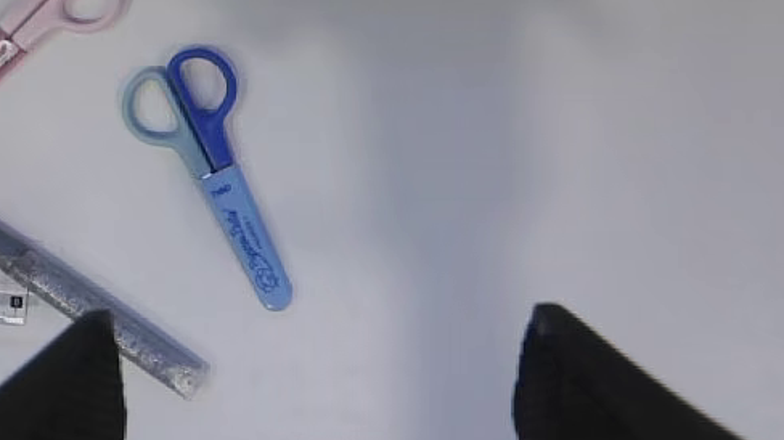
To grasp the blue scissors at 216,171, the jaws have to slide left.
The approach-axis offset between the TCP and the blue scissors at 216,171 is 22.0 cm.
